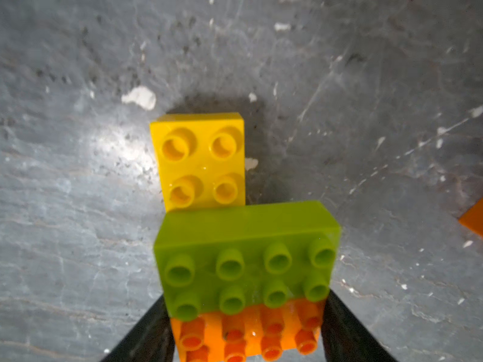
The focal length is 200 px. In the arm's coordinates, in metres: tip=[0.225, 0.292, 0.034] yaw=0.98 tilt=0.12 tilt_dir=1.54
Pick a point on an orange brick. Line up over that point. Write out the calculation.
Orange brick: at (248, 335)
Going straight down, the gripper lands at: (254, 297)
Gap right in the picture: about -0.003 m
Gap up in the picture: about -0.009 m
Picture right, in the arm's axes = (cos(yaw), sin(yaw)) = (cos(0.98), sin(0.98)) = (0.557, 0.830)
Picture up, in the arm's axes = (-sin(yaw), cos(yaw)) = (-0.830, 0.557)
Move = gap right * picture right + gap up * picture up = -0.003 * (0.557, 0.830) + (-0.009) * (-0.830, 0.557) = (0.006, -0.008) m
New position = tip + move = (0.225, 0.292) + (0.006, -0.008) = (0.231, 0.284) m
Length of the move = sqrt(0.006^2 + (-0.008)^2) = 0.010 m
Lined up before moving (within 0.02 m)? 0.010 < 0.02, so yes
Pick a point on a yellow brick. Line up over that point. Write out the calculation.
Yellow brick: at (201, 160)
Going straight down, the gripper lands at: (254, 297)
Gap right in the picture: about -0.019 m
Gap up in the picture: about 0.061 m
Picture right, in the arm's axes = (cos(yaw), sin(yaw)) = (cos(0.98), sin(0.98)) = (0.557, 0.830)
Picture up, in the arm's axes = (-sin(yaw), cos(yaw)) = (-0.830, 0.557)
Move = gap right * picture right + gap up * picture up = -0.019 * (0.557, 0.830) + 0.061 * (-0.830, 0.557) = (-0.061, 0.018) m
New position = tip + move = (0.225, 0.292) + (-0.061, 0.018) = (0.164, 0.310) m
Length of the move = sqrt((-0.061)^2 + 0.018^2) = 0.064 m
Lined up before moving (within 0.02 m)? 0.064 >= 0.02, so no
